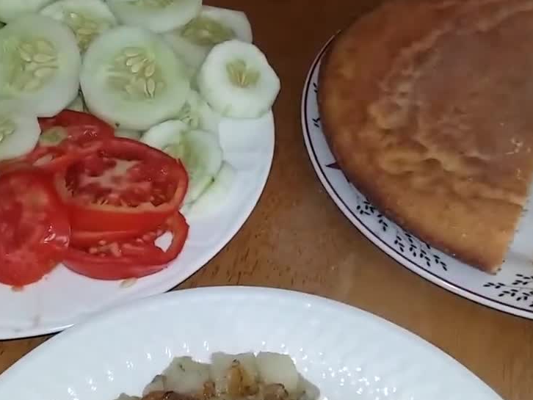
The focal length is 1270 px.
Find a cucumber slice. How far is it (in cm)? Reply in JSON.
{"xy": [133, 78], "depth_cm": 65.4}
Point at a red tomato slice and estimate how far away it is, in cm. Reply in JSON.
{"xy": [121, 186], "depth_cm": 61.6}
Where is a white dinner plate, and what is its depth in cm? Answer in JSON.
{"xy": [247, 324], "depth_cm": 57.2}
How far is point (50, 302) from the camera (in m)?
0.597
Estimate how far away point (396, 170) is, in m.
0.650
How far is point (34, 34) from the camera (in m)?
0.655
